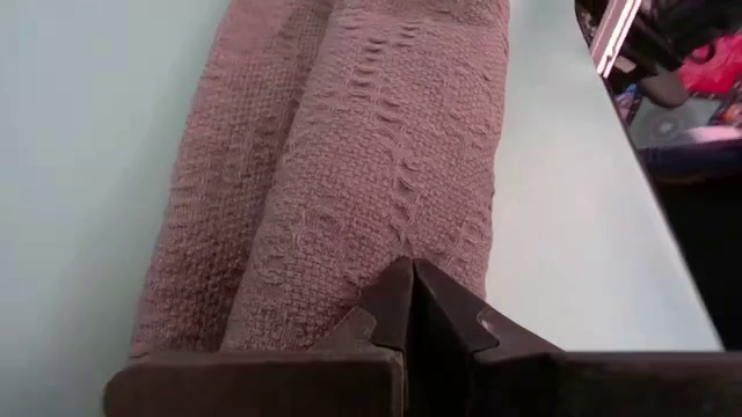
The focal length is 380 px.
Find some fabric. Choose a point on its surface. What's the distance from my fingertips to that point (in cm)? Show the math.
Where the fingertips would meet: at (409, 278), depth ≈ 11.0 cm
Fabric: at (333, 177), depth ≈ 11.7 cm
Ahead = object depth − fingertip depth = 11.7 − 11.0 = 0.7 cm
Right of the fingertips ≈ -2.3 cm
Down from the fingertips ≈ -3.0 cm
Total distance = √(ahead² + right² + down²) = √(0.7² + (-2.3)² + (-3.0)²) = 3.8 cm
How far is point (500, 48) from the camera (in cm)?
15.6
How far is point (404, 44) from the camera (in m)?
0.14
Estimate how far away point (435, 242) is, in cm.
11.9
